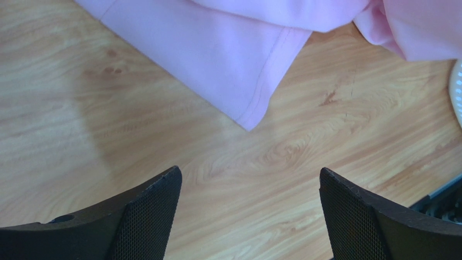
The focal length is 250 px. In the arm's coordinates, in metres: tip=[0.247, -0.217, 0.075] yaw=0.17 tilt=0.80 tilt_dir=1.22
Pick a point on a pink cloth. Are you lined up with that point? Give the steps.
Pink cloth: at (225, 43)
Where the gripper would land, going straight down: (212, 149)
Error right in the picture ~ 0.011 m
Error up in the picture ~ 0.083 m
Picture right, in the arm's axes = (cos(yaw), sin(yaw)) = (cos(0.17), sin(0.17)) = (0.986, 0.169)
Picture up, in the arm's axes = (-sin(yaw), cos(yaw)) = (-0.169, 0.986)
Move = error right * picture right + error up * picture up = 0.011 * (0.986, 0.169) + 0.083 * (-0.169, 0.986) = (-0.003, 0.084) m
Target = tip + move = (0.247, -0.217) + (-0.003, 0.084) = (0.244, -0.133) m
Distance to move = sqrt((-0.003)**2 + 0.084**2) = 0.084 m
Lined up (within 0.02 m)? 0.084 >= 0.02, so no
